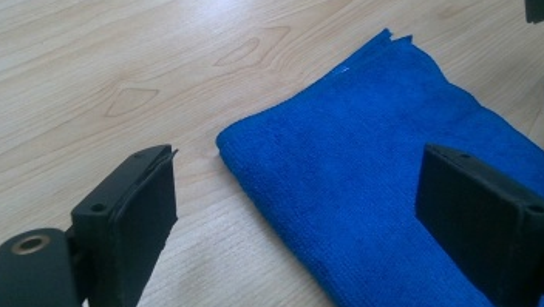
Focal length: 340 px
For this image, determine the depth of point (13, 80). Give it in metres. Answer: 0.179 m
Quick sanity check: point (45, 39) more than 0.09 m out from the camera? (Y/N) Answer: Y
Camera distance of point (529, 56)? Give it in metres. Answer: 0.245 m
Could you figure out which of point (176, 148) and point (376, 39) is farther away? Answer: point (376, 39)
